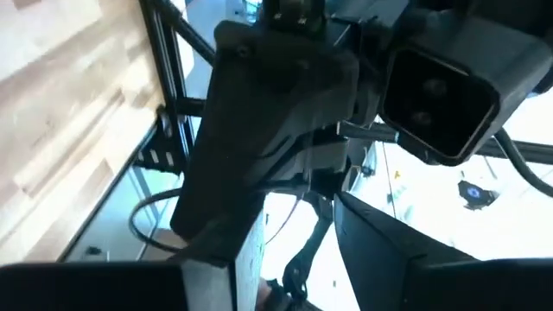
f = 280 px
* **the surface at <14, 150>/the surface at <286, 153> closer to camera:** The surface at <286, 153>
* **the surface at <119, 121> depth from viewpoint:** 0.467m
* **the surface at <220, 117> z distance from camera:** 0.106m
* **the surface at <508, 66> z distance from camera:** 0.096m
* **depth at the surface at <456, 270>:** 0.045m
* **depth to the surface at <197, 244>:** 0.065m
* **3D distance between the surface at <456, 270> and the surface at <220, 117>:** 0.086m
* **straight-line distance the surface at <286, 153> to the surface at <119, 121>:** 0.445m
